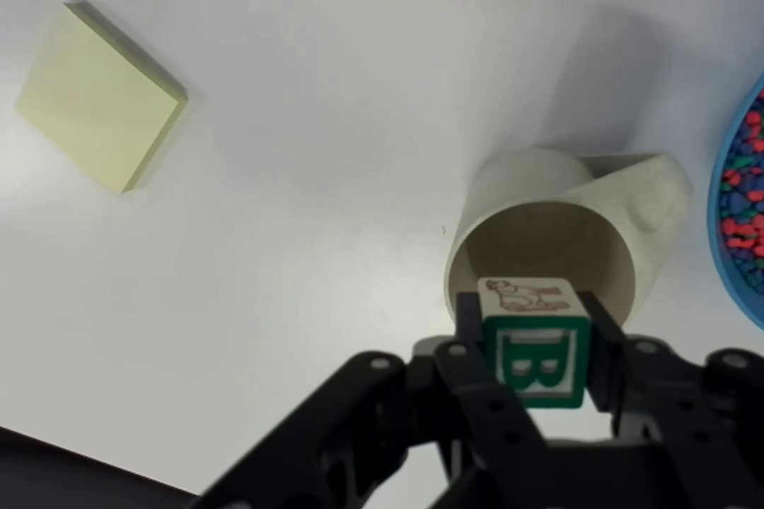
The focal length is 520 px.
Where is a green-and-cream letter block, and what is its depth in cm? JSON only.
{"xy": [538, 360], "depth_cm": 14.9}
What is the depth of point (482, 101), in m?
0.28
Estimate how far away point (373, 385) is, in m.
0.11
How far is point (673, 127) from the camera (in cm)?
27.1
